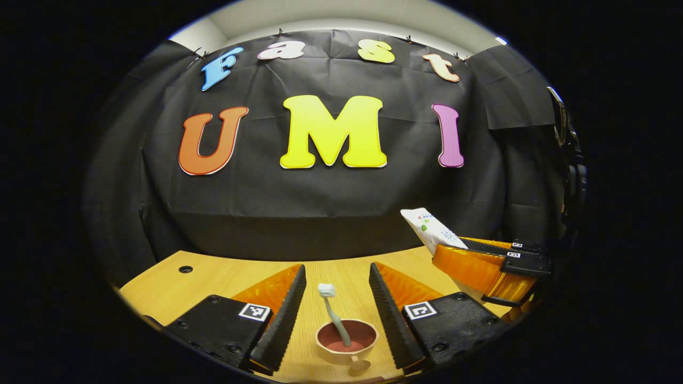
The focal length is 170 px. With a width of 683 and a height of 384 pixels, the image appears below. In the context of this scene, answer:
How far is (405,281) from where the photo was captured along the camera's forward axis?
9.7cm

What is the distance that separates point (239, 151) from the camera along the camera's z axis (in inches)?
17.31

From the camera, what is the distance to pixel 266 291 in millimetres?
88

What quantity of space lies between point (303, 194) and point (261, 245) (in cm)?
22.1

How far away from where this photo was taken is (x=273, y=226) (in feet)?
1.51

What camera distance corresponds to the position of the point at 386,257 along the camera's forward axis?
0.51 metres

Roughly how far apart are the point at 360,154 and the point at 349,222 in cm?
23.3

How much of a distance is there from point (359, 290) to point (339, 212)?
251 mm

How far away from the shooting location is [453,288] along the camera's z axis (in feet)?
0.89

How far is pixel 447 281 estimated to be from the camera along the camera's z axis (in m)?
0.31

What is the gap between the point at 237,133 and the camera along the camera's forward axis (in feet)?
1.44

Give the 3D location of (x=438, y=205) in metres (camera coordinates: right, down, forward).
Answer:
(0.359, 0.038, 0.546)

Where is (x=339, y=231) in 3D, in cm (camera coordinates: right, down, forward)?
(-0.1, 12.2, 49.8)

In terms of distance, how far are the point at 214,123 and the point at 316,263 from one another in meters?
0.63

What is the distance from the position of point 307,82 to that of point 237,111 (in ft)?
0.88

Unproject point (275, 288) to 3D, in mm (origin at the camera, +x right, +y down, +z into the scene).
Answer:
(-43, 71, 93)

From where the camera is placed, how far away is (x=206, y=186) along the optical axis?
413 mm

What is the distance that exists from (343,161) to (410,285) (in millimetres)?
438
